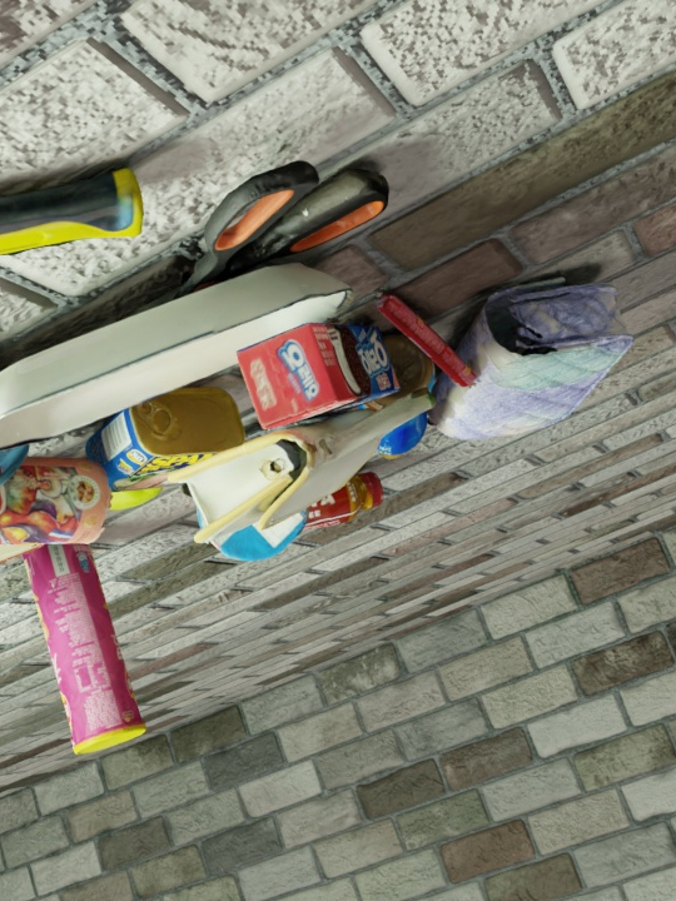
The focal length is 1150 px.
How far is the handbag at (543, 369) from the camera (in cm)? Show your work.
Opposite edges: (596, 284), (456, 439)
True size across the line of sight: about 18.4 cm
Size in pixels = sqrt((596 - 456)^2 + (439 - 284)^2) = 209 px
Distance from the camera = focal length * true size / size in pixels = 1150 * 18.4 / 209 = 101.2 cm
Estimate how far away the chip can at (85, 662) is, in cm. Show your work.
Opposite edges: (57, 544), (110, 747)
True size across the line of sight: about 20.9 cm
Size in pixels = sqrt((110 - 57)^2 + (747 - 544)^2) = 210 px
Distance from the camera = focal length * true size / size in pixels = 1150 * 20.9 / 210 = 114.5 cm
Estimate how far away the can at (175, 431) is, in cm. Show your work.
Opposite edges: (88, 458), (233, 397)
True size across the line of sight: about 12.5 cm
Size in pixels = sqrt((233 - 88)^2 + (458 - 397)^2) = 157 px
Distance from the camera = focal length * true size / size in pixels = 1150 * 12.5 / 157 = 91.6 cm
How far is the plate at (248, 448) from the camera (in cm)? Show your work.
Opposite edges: (170, 483), (304, 428)
True size across the line of sight: about 13.7 cm
Size in pixels = sqrt((304 - 170)^2 + (483 - 428)^2) = 145 px
Distance from the camera = focal length * true size / size in pixels = 1150 * 13.7 / 145 = 108.7 cm
